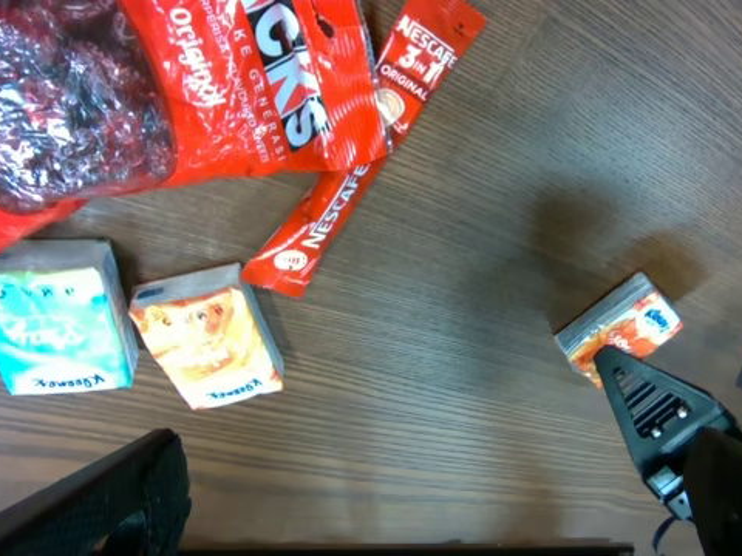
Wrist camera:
When the gripper slides sideways to push the teal tissue pack at (42, 294), which side of the gripper leads, right or left, from the camera's view?
A: right
B: left
B
If only the left half of the picture were blacked out, would the teal tissue pack at (42, 294) be mostly blacked out too?
A: no
B: yes
B
